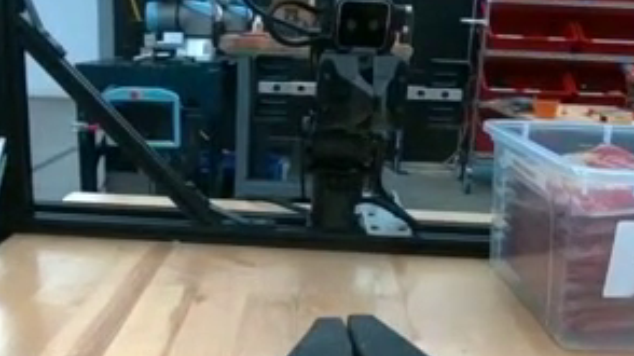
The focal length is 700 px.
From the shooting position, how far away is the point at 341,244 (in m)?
0.76

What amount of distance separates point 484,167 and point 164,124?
269.3 cm

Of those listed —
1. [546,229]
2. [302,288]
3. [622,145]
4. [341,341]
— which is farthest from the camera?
[622,145]

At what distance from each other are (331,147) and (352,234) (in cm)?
9.8

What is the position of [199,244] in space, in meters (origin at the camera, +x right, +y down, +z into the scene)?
(-0.129, 0.074, 0.753)

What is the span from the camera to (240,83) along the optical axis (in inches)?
110.96

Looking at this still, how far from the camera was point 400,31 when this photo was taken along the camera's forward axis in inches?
24.56

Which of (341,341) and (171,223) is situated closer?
(341,341)

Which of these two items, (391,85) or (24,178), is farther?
(24,178)

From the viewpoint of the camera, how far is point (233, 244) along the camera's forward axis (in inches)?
29.89

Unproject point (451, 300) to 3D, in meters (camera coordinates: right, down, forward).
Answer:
(0.122, 0.113, 0.642)

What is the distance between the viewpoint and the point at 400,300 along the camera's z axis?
634 mm

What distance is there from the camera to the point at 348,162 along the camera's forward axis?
75.0 centimetres

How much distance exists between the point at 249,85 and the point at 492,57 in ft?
7.17

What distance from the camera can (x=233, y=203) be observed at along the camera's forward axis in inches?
35.53

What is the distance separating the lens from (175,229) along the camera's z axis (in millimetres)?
756

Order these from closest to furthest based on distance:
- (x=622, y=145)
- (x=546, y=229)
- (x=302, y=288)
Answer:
(x=546, y=229) < (x=302, y=288) < (x=622, y=145)

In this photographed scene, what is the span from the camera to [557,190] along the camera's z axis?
21.33 inches

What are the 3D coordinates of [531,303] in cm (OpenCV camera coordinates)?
(18.8, 11.1, 62.2)

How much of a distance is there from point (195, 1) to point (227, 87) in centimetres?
35.7

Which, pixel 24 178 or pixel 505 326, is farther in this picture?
pixel 24 178

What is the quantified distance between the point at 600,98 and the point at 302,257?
3.84 meters

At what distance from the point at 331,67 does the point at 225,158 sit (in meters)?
2.43
